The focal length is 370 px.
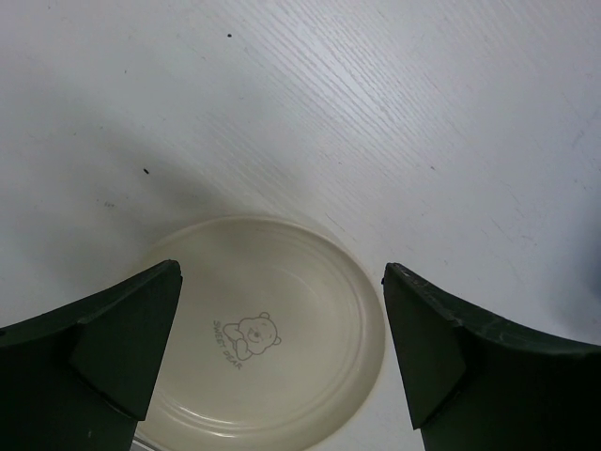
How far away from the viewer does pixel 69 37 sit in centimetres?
20.6

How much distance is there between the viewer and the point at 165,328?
0.447ft

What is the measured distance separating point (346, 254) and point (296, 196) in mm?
52

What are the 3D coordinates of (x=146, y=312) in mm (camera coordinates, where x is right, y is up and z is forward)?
(-47, -27, 119)

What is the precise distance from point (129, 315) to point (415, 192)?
0.684 feet

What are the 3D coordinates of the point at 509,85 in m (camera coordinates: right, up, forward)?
(0.145, 0.096, 0.244)

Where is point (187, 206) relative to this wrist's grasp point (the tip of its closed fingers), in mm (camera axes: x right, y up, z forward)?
(-64, 32, 92)

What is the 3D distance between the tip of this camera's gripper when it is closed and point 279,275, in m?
0.112

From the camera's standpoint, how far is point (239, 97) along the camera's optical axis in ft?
0.741

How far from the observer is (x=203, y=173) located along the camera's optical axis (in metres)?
0.236

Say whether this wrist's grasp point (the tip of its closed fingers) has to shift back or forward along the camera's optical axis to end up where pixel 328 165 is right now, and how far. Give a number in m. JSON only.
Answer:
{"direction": "forward", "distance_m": 0.096}

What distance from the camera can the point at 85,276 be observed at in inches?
9.73

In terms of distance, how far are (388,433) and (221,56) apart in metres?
0.325

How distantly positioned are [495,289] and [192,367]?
0.243 meters

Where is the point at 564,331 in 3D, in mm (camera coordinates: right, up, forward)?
(233, -88, 313)

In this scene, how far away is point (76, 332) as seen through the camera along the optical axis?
8.1 centimetres

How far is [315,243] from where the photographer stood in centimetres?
25.6

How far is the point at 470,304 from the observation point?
9.6 centimetres

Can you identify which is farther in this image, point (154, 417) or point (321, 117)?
point (154, 417)

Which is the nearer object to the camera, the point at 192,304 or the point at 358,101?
the point at 358,101

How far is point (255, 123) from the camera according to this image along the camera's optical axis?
9.12 inches

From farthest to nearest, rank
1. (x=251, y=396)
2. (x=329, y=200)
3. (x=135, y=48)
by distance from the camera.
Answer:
(x=251, y=396)
(x=329, y=200)
(x=135, y=48)

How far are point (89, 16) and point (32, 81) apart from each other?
0.050 metres

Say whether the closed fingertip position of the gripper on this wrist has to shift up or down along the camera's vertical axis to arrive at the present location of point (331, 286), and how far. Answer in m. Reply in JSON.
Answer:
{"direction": "down", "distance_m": 0.024}

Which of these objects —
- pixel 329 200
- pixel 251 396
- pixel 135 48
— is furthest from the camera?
pixel 251 396

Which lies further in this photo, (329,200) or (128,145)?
(329,200)

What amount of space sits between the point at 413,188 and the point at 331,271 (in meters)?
0.081
